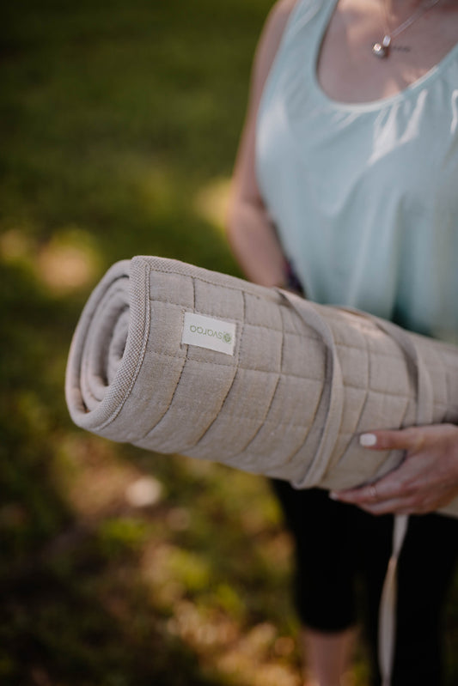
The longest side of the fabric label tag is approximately 46 millimetres.
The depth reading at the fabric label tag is 723 millimetres.
